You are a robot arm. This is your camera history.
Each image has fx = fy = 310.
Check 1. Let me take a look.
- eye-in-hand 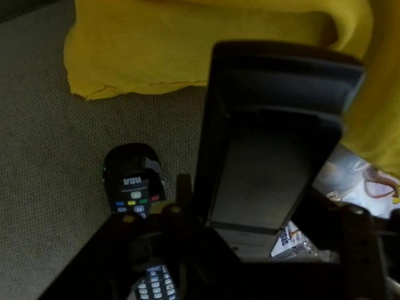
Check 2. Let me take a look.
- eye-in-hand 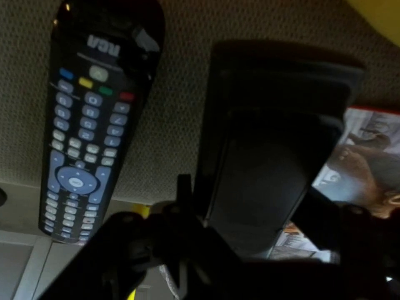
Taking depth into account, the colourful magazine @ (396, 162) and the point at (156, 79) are 165 mm apart.
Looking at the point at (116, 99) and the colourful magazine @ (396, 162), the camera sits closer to the point at (116, 99).
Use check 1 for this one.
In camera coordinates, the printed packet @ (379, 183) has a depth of 334 mm.
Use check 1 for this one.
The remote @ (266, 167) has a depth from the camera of 113 mm.
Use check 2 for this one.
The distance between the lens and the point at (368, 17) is 142 mm.
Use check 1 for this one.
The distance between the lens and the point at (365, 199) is 342 mm.
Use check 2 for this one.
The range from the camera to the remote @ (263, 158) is 112 mm.
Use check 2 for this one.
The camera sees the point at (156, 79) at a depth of 174 mm.
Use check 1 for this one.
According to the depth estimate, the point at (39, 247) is 285 mm from the camera.
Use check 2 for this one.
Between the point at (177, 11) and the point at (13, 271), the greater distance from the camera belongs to the point at (13, 271).
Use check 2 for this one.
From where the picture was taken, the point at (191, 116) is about 190 mm away.
